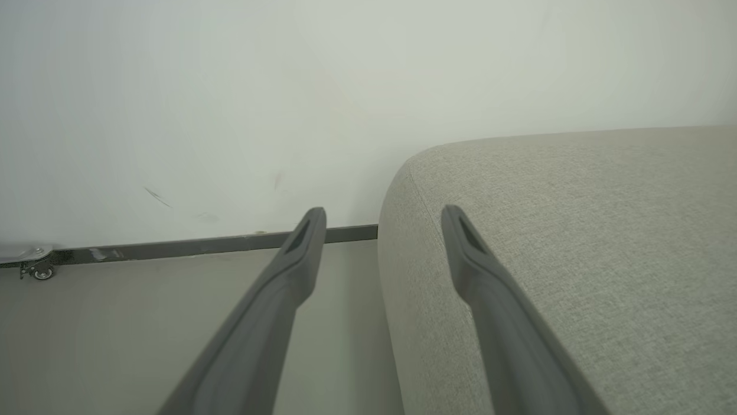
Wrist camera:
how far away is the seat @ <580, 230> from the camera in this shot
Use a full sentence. The camera sees the seat @ <580, 230> at a depth of 22.7 cm.
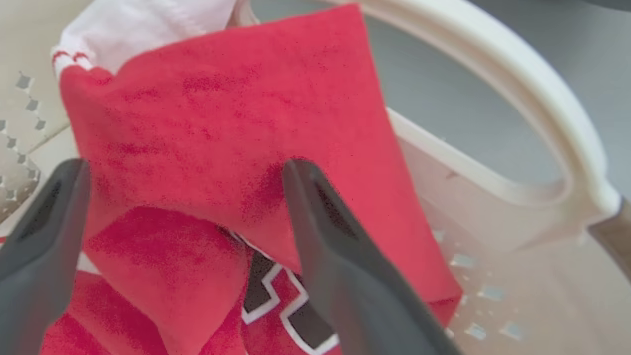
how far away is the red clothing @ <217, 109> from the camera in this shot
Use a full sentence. The camera sees the red clothing @ <217, 109> at a depth of 9.8 cm.
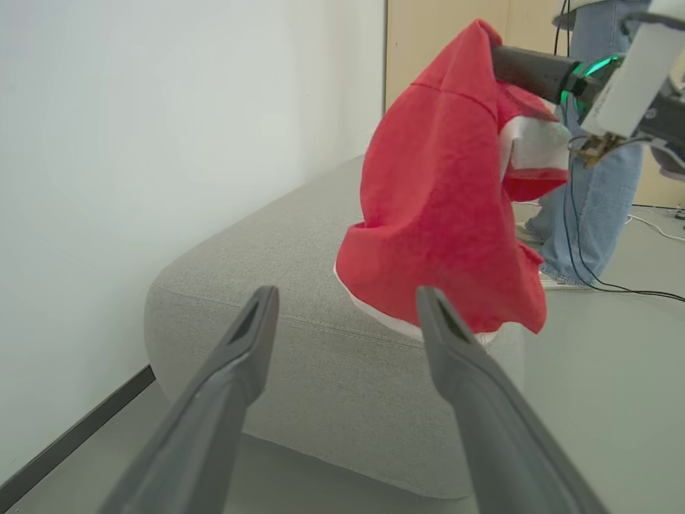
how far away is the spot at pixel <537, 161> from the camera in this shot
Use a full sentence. The camera sees the spot at pixel <537, 161> at a depth of 21.4 cm.
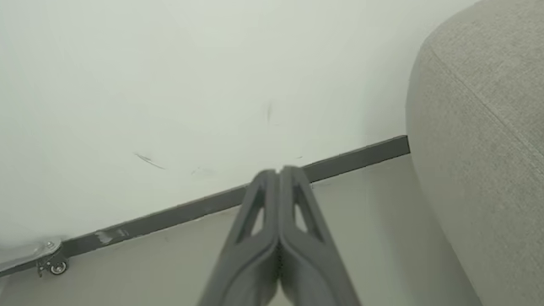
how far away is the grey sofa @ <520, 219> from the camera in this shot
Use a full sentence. The camera sees the grey sofa @ <520, 219> at a depth of 30.3 cm.
